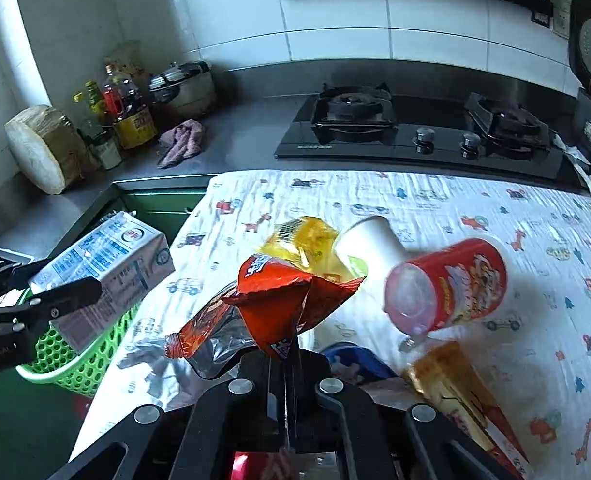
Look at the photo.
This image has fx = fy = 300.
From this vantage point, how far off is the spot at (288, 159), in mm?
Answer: I'd say 594 millimetres.
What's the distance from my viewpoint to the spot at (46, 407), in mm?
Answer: It's about 422 millimetres away.
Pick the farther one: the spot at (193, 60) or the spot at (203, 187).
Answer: The spot at (193, 60) is deeper.
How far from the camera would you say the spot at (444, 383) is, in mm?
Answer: Approximately 175 millimetres.
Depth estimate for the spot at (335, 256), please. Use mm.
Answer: About 334 millimetres.
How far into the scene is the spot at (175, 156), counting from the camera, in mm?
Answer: It's roughly 671 millimetres from the lens.
